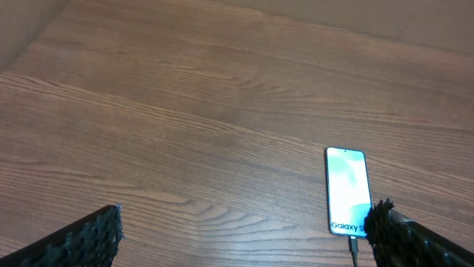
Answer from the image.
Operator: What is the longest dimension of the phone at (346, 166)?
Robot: Maybe 0.155 metres.
